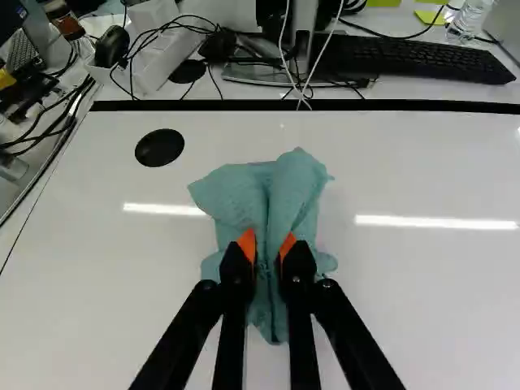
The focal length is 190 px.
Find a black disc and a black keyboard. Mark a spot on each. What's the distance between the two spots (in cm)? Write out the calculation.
Black disc: at (159, 148), depth ≈ 35.4 cm
Black keyboard: at (358, 54), depth ≈ 40.1 cm
Offset across the image ≈ 44.2 cm
Depth offset = 40.1 − 35.4 = 4.7 cm
Straight-line distance = √(offset across the image² + depth offset²) = √(44.2² + 4.7²) = 44.4 cm
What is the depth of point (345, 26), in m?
0.509
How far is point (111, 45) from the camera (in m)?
0.392
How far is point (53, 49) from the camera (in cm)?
55.6
